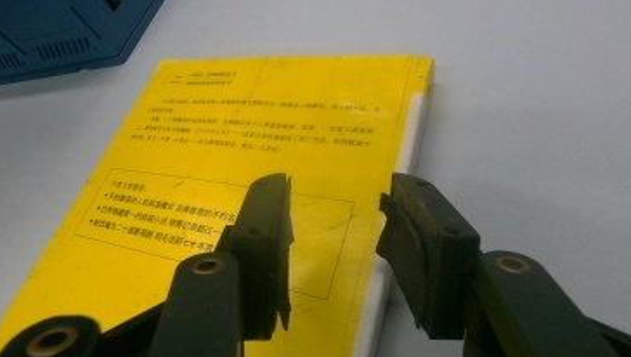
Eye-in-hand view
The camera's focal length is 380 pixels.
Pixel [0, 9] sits 25 cm from the camera.
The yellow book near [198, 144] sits 16 cm from the camera.
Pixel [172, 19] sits 28 cm from the camera.
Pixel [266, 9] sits 24 cm from the camera.
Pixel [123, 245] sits 15 cm from the camera.
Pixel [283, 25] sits 23 cm from the camera.
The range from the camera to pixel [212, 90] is 18 cm.
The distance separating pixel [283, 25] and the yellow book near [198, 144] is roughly 10 cm.
